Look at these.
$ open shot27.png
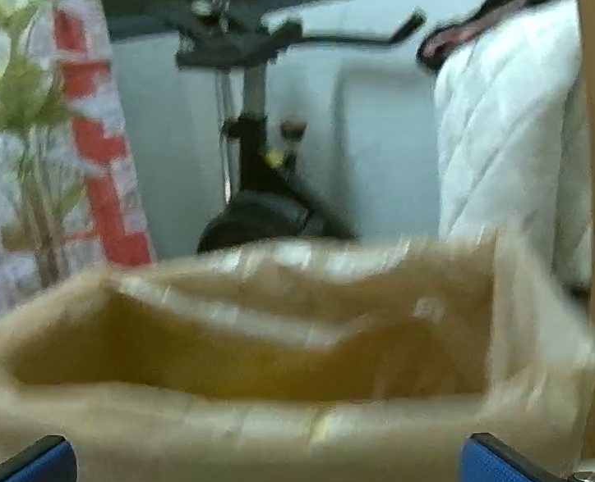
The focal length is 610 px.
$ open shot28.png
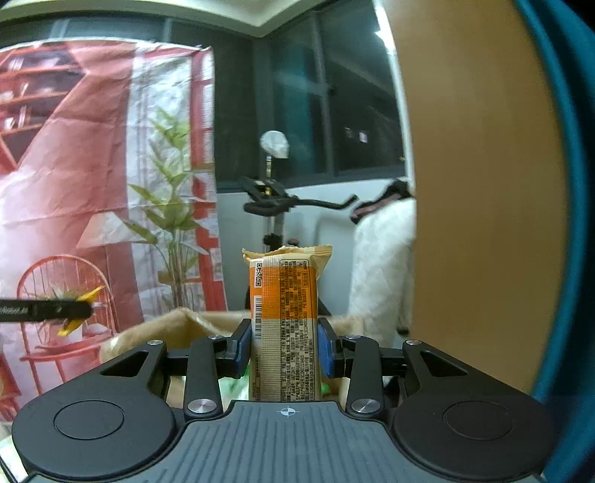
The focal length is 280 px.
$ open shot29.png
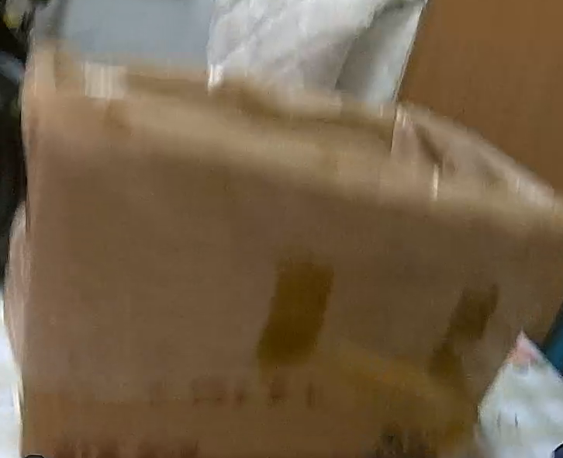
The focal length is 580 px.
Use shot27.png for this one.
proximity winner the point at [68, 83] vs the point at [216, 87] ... the point at [68, 83]
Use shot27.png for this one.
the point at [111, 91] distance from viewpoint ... 112.6 centimeters
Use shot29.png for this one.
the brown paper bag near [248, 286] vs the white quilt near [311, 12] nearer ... the brown paper bag
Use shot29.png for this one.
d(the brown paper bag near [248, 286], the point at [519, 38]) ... 55.9 centimeters
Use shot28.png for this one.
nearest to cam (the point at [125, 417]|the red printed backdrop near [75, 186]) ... the point at [125, 417]
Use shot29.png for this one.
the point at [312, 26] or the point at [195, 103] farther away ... the point at [312, 26]
